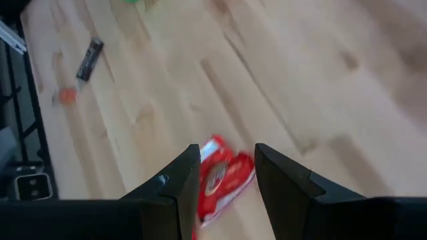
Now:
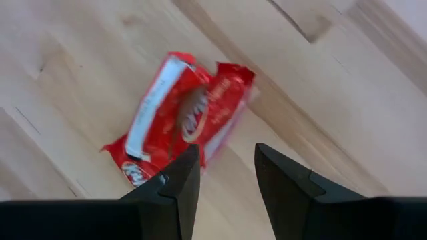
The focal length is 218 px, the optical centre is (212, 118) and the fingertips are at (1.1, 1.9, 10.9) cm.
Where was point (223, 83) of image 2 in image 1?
[238, 164]
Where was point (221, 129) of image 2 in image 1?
[230, 193]
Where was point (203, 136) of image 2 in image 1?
[217, 194]
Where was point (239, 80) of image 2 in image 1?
[248, 165]
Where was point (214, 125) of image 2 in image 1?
[226, 189]
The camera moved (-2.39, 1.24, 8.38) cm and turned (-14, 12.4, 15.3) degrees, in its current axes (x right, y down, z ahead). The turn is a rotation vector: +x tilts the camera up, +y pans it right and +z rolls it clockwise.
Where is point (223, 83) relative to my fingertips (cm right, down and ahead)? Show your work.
Match in image 1: (238, 164)
Lens distortion: small
Without the rotation = (238, 164) rotated by (14, -12.4, -15.3) degrees = (195, 108)
Parallax in x = 195 − 223 = -28 px
Pixels from centre = 195 − 212 = -17 px
Depth = (focal length × move right − pixels from centre × move ahead) ÷ parallax = (218 × (-2.39) − (-17) × 8.38) ÷ (-28) = (-521.02 − (-142.46)) ÷ (-28) = -378.56 ÷ (-28) = 13.5 cm
Right of the camera = (x − centre x) × depth ÷ focal length = (223 − 212) × 13.5 ÷ 218 = 0.7 cm
Down from the camera = (y − centre y) × depth ÷ focal length = (83 − 118) × 13.5 ÷ 218 = -2.2 cm
Offset = (right, down, depth) − fingertips = (0.7, -2.2, 13.5) − (1.1, 1.9, 10.9) = (-0.4, -4.1, 2.6) cm
Would closing now pinch that exact spot? no
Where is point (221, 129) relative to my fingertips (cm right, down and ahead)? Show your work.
Match in image 1: (230, 193)
Lens distortion: small
Without the rotation = (230, 193) rotated by (14, -12.4, -15.3) degrees = (195, 137)
Parallax in x = 195 − 221 = -26 px
Pixels from centre = 195 − 212 = -17 px
Depth = (focal length × move right − pixels from centre × move ahead) ÷ parallax = (218 × (-2.39) − (-17) × 8.38) ÷ (-26) = (-521.02 − (-142.46)) ÷ (-26) = -378.56 ÷ (-26) = 14.6 cm
Right of the camera = (x − centre x) × depth ÷ focal length = (221 − 212) × 14.6 ÷ 218 = 0.6 cm
Down from the camera = (y − centre y) × depth ÷ focal length = (129 − 118) × 14.6 ÷ 218 = 0.7 cm
Offset = (right, down, depth) − fingertips = (0.6, 0.7, 14.6) − (1.1, 1.9, 10.9) = (-0.5, -1.2, 3.7) cm
Would closing now pinch that exact spot? no
